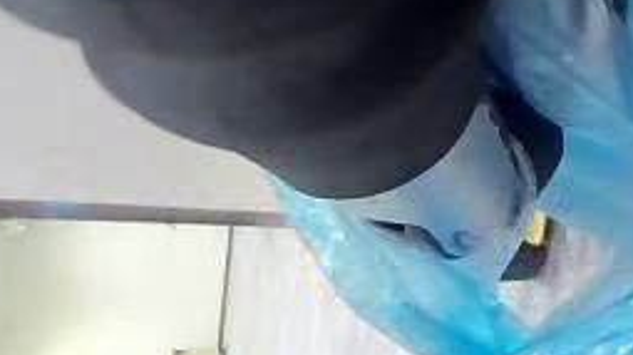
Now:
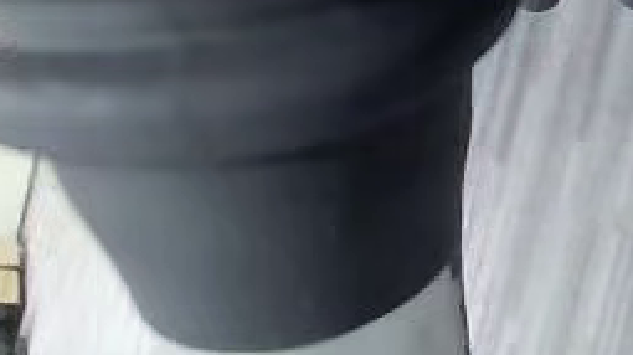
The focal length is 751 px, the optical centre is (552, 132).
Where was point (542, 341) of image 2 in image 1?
out of view
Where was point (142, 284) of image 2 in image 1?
on the gripper
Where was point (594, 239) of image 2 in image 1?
out of view
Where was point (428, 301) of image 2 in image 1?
on the gripper
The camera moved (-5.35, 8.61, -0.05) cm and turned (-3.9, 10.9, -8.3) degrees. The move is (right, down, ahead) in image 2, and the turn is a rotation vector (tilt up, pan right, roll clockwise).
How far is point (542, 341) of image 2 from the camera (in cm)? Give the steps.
Match in image 1: out of view, so can't triangulate
Depth by eye ≈ 105.6 cm
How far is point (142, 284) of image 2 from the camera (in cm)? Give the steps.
Match in image 1: it moves with the camera, so can't triangulate
Depth by eye ≈ 6.0 cm
